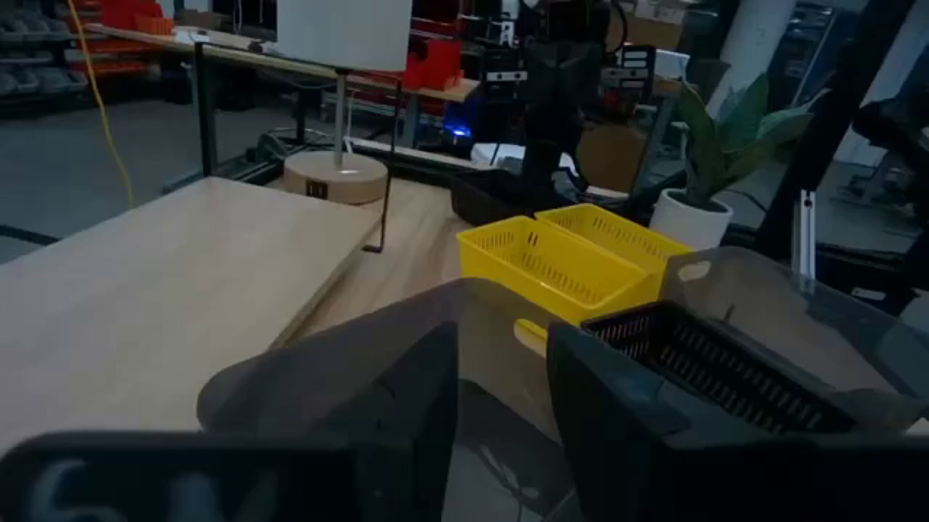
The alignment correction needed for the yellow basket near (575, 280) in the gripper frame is 10.2 centimetres right and 13.0 centimetres down.
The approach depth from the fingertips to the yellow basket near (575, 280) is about 36.6 centimetres.
